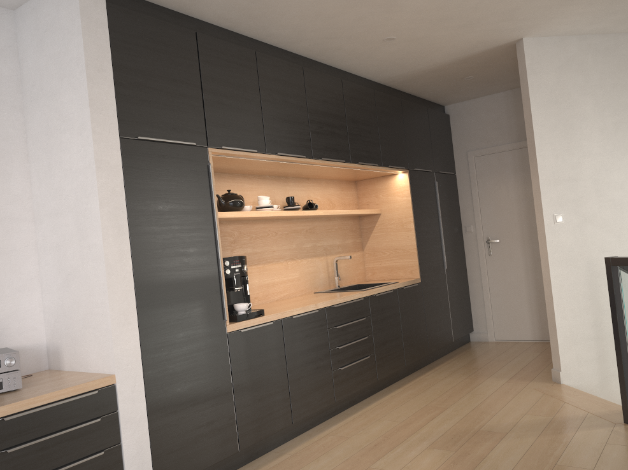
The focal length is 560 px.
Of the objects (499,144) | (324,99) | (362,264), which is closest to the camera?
(324,99)

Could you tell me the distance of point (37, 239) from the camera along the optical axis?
304 cm

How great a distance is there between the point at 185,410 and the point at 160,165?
1307 millimetres

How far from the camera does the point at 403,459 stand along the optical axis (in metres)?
3.19

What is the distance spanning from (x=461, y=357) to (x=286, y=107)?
318 cm

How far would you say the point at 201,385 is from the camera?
10.2ft

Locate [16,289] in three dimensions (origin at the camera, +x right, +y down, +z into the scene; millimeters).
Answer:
(-1543, 281, 2933)

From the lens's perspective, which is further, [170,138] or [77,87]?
[170,138]

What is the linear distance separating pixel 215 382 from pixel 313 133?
1966 millimetres

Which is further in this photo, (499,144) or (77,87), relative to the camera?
(499,144)

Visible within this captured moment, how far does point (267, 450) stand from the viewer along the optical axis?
3.54m

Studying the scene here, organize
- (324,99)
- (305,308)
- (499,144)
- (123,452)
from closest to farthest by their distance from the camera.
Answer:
(123,452)
(305,308)
(324,99)
(499,144)

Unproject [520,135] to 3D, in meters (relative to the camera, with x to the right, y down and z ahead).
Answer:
(2.19, -1.06, 5.98)

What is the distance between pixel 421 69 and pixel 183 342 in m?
3.24

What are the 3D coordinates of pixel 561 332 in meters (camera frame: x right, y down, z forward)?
(1.91, 0.76, 4.34)

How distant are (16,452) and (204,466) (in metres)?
1.05

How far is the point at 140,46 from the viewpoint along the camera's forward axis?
299 centimetres

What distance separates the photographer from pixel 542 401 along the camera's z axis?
396cm

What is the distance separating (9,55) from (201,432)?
7.46 ft

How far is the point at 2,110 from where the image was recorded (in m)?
2.97

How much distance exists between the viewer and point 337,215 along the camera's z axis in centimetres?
518

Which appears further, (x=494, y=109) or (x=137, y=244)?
(x=494, y=109)

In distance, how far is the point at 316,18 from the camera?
142 inches
